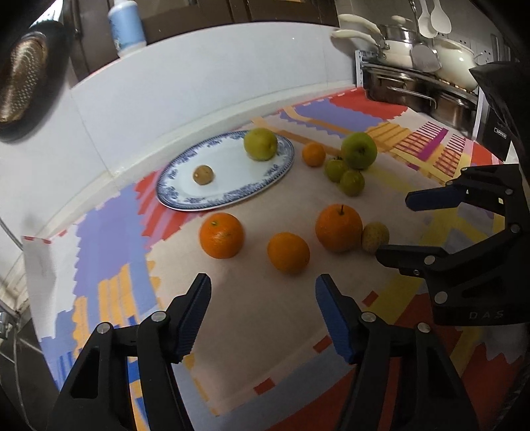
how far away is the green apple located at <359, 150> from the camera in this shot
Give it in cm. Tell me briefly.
Estimated at 22 cm.

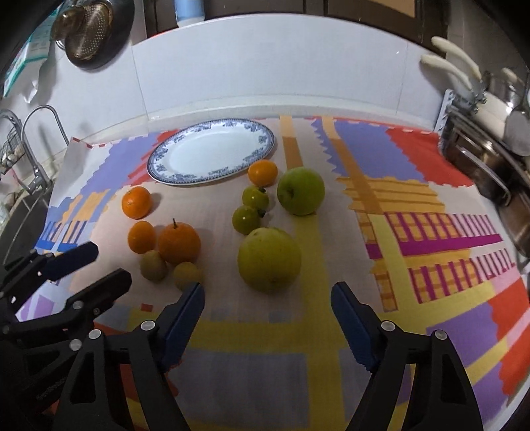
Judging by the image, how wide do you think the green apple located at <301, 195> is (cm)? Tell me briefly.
Maybe 5 cm.

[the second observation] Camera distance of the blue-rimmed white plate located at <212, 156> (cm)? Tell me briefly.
It's about 30 cm away.

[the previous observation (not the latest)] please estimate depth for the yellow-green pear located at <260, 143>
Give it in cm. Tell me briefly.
27 cm from the camera.

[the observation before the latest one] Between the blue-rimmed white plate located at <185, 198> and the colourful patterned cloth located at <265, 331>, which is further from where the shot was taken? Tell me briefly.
It's the blue-rimmed white plate.

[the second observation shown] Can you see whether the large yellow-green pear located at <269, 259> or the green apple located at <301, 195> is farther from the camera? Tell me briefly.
The green apple is farther.

